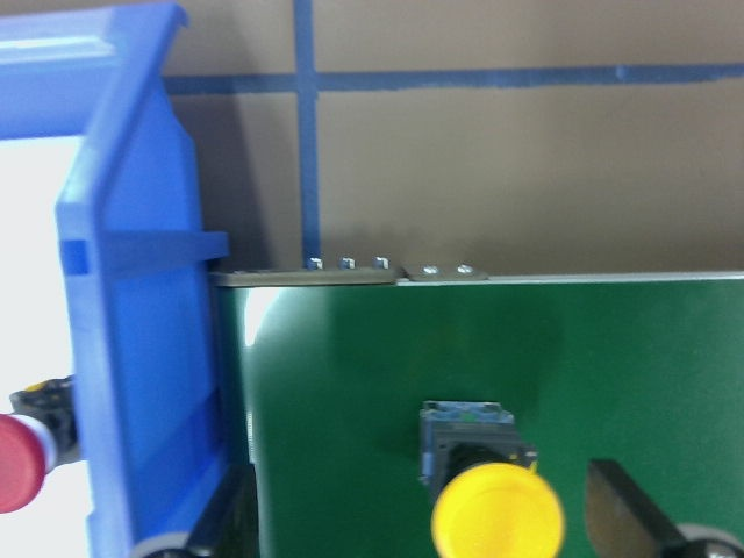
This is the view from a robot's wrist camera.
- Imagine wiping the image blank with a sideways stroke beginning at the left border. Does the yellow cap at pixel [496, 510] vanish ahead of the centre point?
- No
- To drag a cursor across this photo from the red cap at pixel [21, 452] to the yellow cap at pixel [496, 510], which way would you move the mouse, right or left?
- Right
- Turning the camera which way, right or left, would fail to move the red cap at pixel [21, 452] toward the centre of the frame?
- Right
